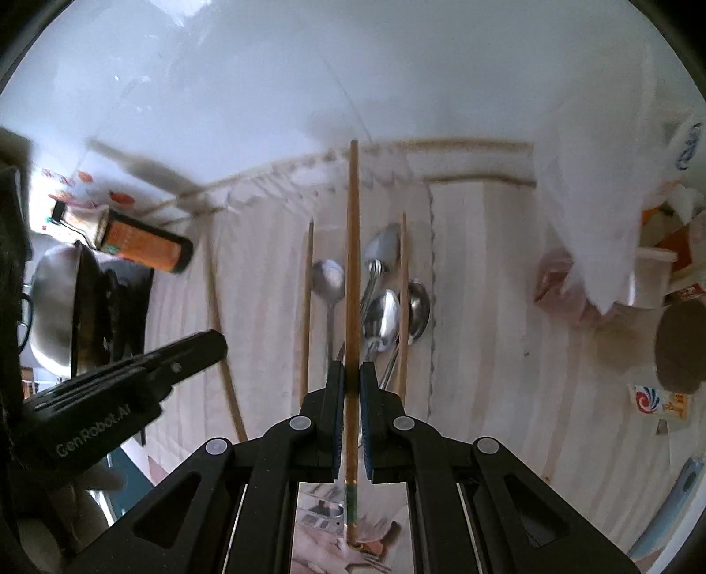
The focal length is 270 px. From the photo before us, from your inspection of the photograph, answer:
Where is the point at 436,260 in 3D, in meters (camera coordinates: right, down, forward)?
(0.073, -0.036, 0.226)

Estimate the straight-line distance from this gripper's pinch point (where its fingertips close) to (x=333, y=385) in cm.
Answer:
3.1

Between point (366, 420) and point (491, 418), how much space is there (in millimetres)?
162

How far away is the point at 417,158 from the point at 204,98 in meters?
0.195

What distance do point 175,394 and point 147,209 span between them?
0.331m

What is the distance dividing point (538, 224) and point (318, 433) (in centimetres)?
23.8

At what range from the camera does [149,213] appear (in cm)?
38.4

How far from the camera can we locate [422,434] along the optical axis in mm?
74

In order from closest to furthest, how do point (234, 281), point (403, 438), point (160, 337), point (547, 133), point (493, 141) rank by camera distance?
1. point (403, 438)
2. point (547, 133)
3. point (493, 141)
4. point (234, 281)
5. point (160, 337)

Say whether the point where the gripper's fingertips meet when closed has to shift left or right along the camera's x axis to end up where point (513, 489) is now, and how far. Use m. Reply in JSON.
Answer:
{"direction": "right", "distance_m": 0.044}

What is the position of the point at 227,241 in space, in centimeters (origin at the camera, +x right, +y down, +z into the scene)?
(-16.7, -8.0, 33.0)

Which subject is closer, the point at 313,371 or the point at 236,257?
the point at 313,371

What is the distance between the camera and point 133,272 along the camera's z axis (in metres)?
0.443

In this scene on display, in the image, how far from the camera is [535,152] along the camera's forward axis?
161 millimetres

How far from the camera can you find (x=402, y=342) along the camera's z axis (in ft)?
0.695

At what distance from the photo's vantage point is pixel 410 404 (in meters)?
0.217

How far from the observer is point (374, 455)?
7.1cm

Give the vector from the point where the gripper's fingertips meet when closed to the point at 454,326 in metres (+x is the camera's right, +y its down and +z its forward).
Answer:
(0.084, -0.015, 0.084)

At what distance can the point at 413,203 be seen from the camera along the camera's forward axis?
0.788 ft

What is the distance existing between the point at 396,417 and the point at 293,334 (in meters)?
0.199

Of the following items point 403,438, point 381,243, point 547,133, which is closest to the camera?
point 403,438

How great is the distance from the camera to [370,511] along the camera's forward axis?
210 millimetres

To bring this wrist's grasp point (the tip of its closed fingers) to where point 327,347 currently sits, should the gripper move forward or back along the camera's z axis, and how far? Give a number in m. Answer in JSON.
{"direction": "forward", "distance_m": 0.124}

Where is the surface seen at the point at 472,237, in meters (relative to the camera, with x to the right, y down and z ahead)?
(0.105, -0.056, 0.216)

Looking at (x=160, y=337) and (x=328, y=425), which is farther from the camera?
(x=160, y=337)

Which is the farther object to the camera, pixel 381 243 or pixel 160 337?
pixel 160 337

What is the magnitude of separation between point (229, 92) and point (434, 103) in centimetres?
15.7
